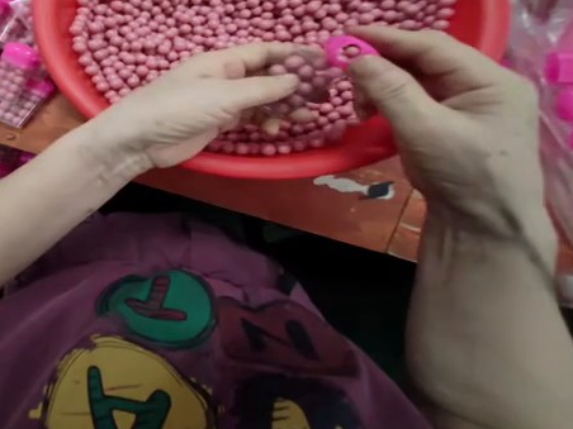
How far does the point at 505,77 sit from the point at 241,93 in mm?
121

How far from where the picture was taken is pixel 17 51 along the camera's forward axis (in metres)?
0.266

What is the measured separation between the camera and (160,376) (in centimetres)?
22.5

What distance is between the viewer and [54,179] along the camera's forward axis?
208mm

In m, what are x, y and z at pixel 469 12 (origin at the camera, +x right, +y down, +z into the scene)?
(0.131, -0.195, 0.326)

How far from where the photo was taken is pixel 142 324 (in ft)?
0.809

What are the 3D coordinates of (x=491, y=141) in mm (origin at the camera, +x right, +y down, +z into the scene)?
(90, -48, 231)

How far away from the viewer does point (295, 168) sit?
0.291 meters

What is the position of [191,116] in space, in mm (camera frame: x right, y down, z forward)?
(-45, -66, 201)

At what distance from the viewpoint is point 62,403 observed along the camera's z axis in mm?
177

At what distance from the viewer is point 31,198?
21.1cm

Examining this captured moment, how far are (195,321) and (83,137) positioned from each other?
0.169 m

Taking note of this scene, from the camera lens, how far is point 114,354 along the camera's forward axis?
0.216 metres

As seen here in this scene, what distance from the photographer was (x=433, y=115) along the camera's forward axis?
22.8cm
